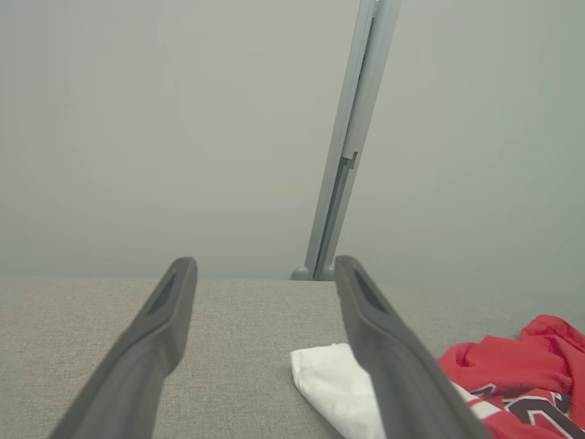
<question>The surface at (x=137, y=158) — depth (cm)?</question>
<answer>58.0 cm</answer>
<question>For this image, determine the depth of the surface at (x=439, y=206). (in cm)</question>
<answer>79.8 cm</answer>
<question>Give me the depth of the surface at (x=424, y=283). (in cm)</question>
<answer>87.1 cm</answer>
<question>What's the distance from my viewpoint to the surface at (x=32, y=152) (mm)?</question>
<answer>525 mm</answer>
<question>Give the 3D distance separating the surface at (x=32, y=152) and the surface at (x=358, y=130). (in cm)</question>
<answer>57.0 cm</answer>
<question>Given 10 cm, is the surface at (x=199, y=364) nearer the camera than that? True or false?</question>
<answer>false</answer>
